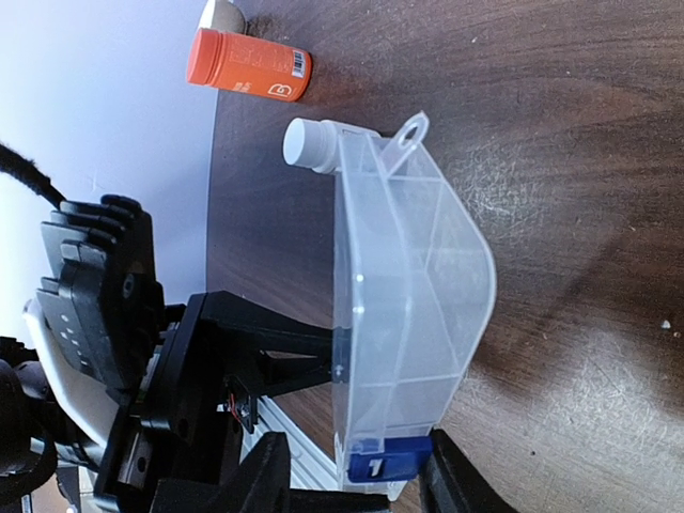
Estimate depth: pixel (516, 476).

around 14.8 cm

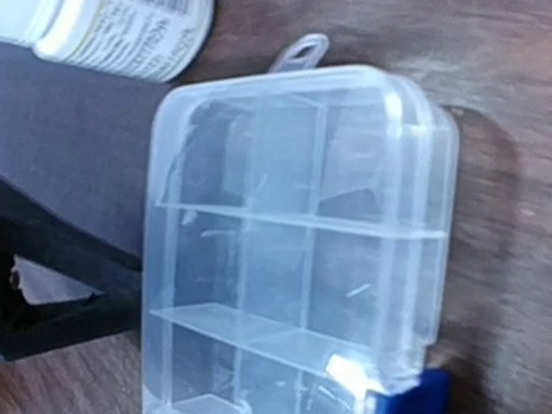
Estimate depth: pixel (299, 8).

around 12.1 cm

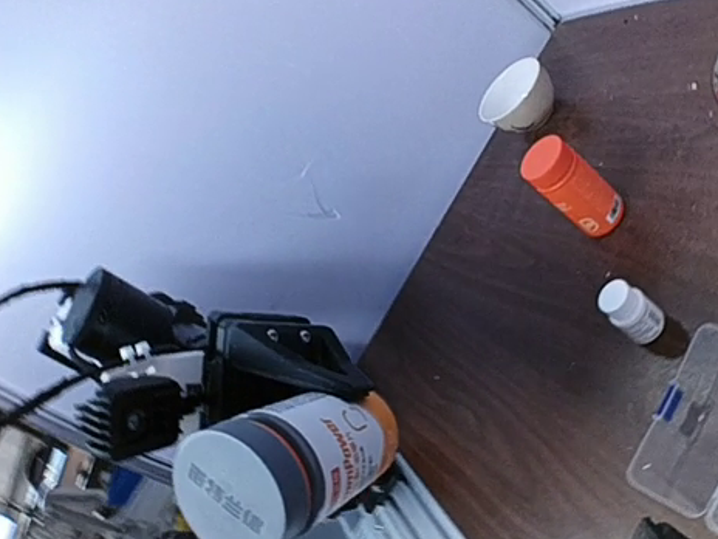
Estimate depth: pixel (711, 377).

around 32.1 cm

